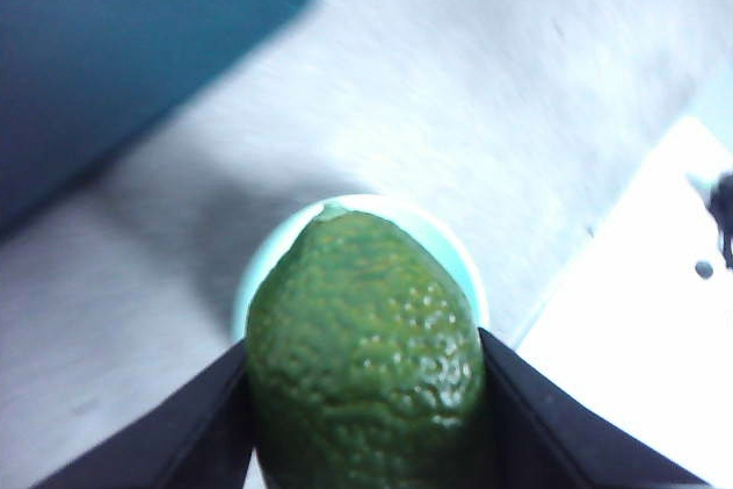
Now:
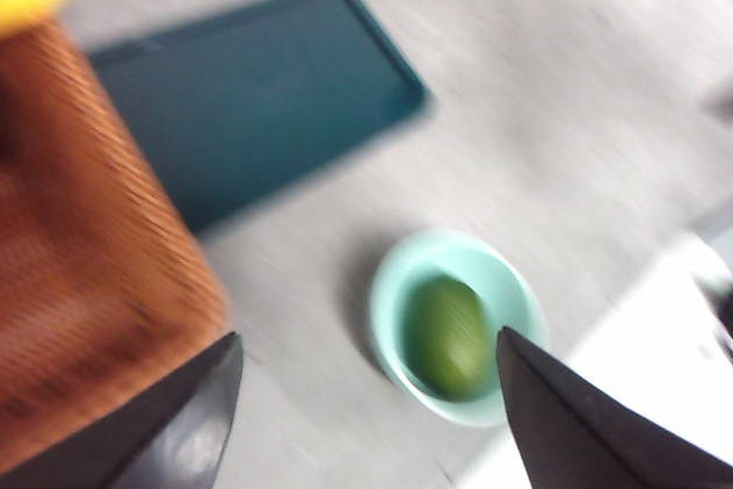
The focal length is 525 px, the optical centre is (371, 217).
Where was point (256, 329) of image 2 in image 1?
[81, 366]
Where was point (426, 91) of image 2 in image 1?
out of view
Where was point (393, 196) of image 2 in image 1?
[276, 136]
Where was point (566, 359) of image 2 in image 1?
[531, 317]
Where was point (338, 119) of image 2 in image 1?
[177, 30]
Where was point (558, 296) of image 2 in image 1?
[517, 236]
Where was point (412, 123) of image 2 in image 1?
[295, 22]
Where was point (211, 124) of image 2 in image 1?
out of view
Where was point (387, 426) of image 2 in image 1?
hidden
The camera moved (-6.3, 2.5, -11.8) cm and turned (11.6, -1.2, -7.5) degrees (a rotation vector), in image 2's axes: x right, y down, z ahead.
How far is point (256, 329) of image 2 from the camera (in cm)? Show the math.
Same point in image 1: (81, 366)
Lens distortion: small
Without the rotation = (81, 366) rotated by (-11.6, 1.2, 7.5) degrees = (49, 444)
Parallax in x = 49 − 256 = -207 px
Pixels from centre = 49 − 371 = -322 px
Depth = (focal length × move right − pixels from centre × move ahead) / parallax = (525 × (-6.3) − (-322) × (-11.8)) / (-207) = (-3307.5 − 3799.6) / (-207) = -7107.1 / (-207) = 34.3 cm
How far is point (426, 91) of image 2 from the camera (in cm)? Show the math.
Same point in image 1: out of view, so can't triangulate
Estimated depth ≈ 47.7 cm
